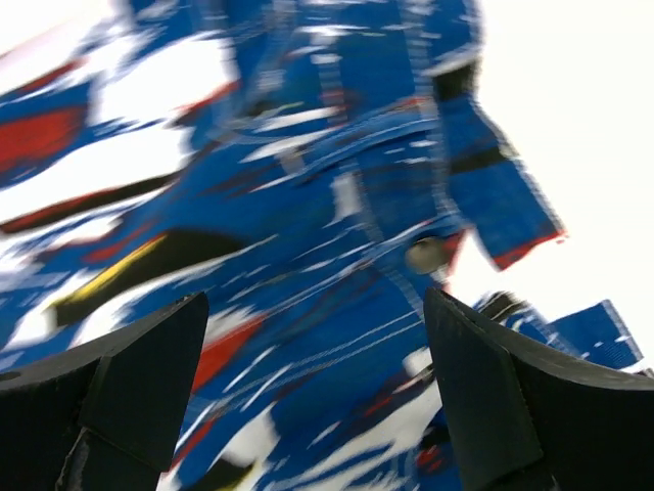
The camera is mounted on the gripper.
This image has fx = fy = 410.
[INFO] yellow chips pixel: Not found
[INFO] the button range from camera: 19.5 centimetres
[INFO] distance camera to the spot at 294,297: 20.9 centimetres
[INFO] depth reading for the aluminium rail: No aluminium rail in view
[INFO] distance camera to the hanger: Hanger not found
